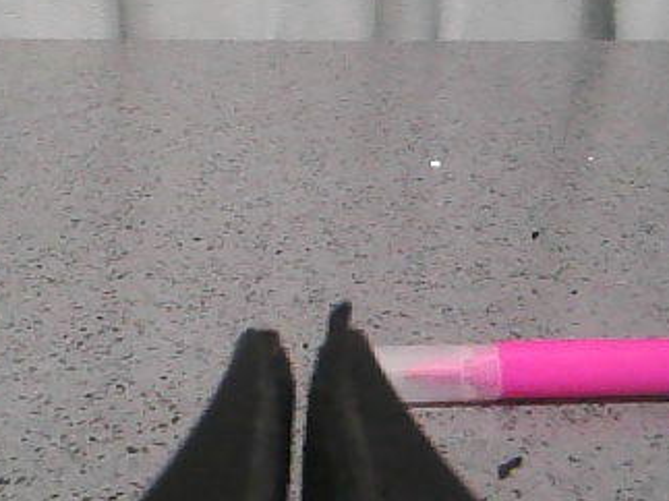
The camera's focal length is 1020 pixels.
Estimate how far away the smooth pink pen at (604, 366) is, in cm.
27.2
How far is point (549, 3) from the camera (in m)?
0.645
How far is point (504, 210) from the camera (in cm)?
40.6
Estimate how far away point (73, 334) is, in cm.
31.3
